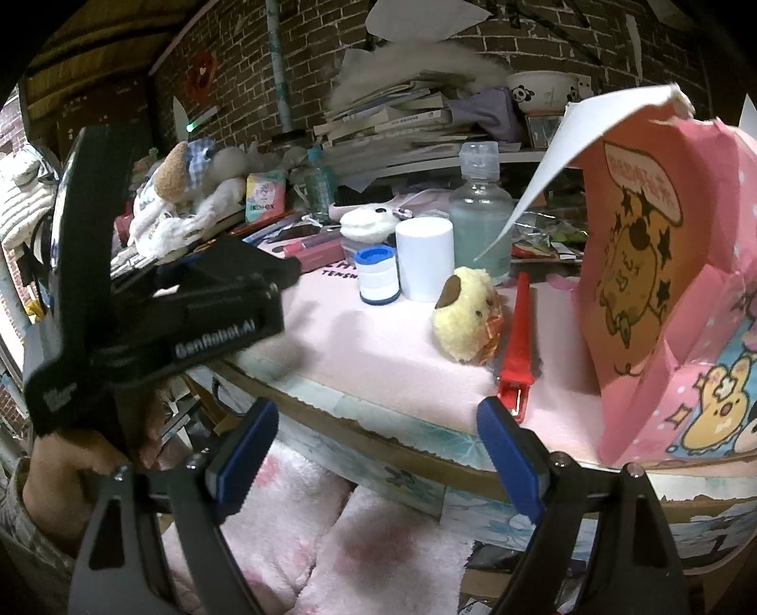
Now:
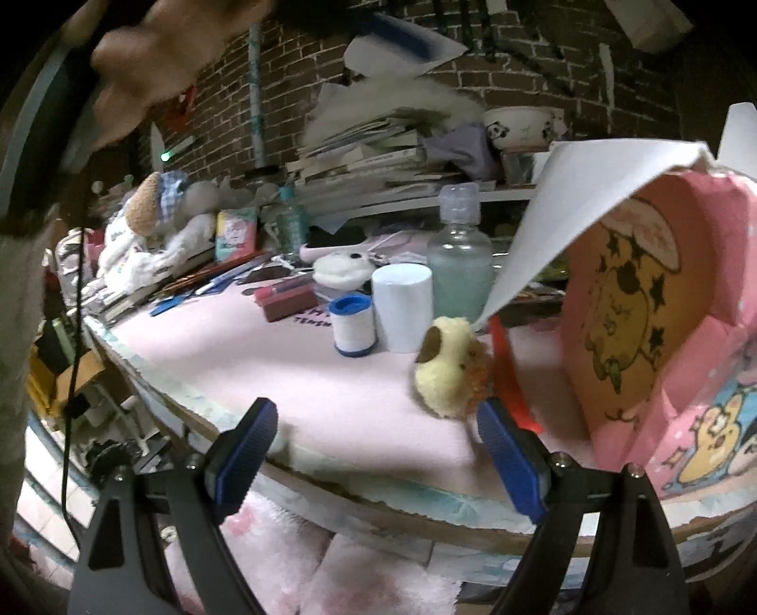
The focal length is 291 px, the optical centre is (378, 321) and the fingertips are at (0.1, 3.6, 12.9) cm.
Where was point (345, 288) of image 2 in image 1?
[370, 241]
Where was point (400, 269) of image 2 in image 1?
[422, 222]
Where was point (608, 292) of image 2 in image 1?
[621, 249]
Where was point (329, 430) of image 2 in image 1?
[349, 371]
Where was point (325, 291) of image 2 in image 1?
[351, 244]
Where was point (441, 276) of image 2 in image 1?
[461, 229]
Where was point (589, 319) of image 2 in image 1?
[604, 276]
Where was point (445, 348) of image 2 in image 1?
[463, 295]
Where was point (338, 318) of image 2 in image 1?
[363, 268]
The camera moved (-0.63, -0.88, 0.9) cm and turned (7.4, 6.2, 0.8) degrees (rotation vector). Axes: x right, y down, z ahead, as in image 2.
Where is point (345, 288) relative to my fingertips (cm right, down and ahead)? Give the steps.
In image 1: (370, 241)
Lens distortion: small
Corrected for the turn = (370, 241) rotated by (-7.4, -6.2, -0.8) degrees = (338, 280)
Parallax in y = 280 - 288 = -8 px, too small to triangulate
Depth by eye: about 21.0 cm
Right of the camera = (x - centre x) * depth / focal length = (345 - 378) * 21.0 / 291 = -2.4 cm
Down from the camera = (y - centre y) * depth / focal length = (288 - 321) * 21.0 / 291 = -2.4 cm
Offset = (right, down, depth) - fingertips = (-2.4, -2.4, 21.0) - (0.1, 3.6, 12.9) = (-2.5, -6.0, 8.1) cm
Would the fingertips close on that exact spot? no
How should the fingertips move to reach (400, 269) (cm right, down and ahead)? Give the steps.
In image 1: (422, 222)
Lens distortion: too large to triangulate
Depth by eye: about 19.5 cm
Right of the camera = (x - centre x) * depth / focal length = (400 - 378) * 19.5 / 291 = 1.5 cm
Down from the camera = (y - centre y) * depth / focal length = (269 - 321) * 19.5 / 291 = -3.5 cm
Offset = (right, down, depth) - fingertips = (1.5, -3.5, 19.5) - (0.1, 3.6, 12.9) = (1.4, -7.1, 6.6) cm
Would the fingertips close on that exact spot? no
